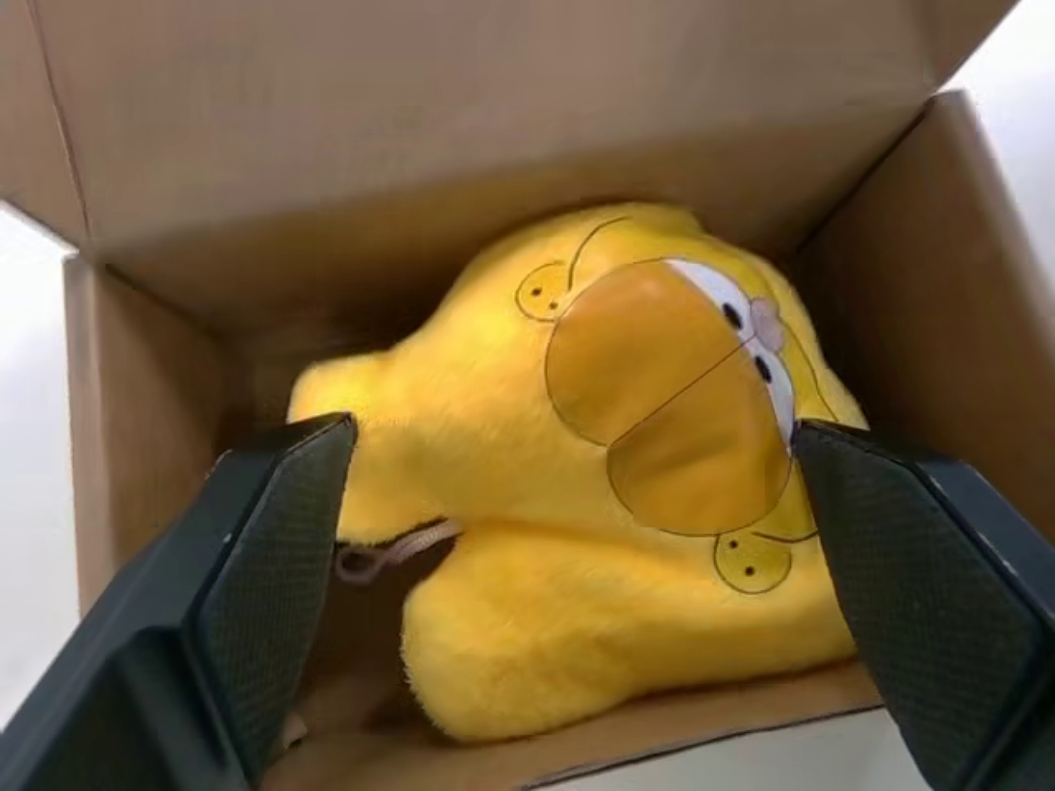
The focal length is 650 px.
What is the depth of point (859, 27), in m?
0.10
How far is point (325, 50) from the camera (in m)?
0.11
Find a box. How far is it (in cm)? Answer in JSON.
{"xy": [284, 173], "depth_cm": 11.2}
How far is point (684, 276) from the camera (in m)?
0.11
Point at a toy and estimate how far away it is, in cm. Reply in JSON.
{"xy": [599, 396], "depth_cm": 10.7}
